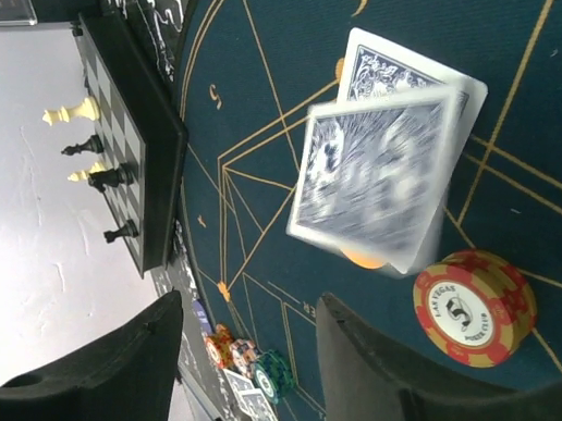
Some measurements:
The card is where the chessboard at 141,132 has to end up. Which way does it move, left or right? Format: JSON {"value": "right"}
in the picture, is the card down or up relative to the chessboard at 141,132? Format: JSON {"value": "down"}
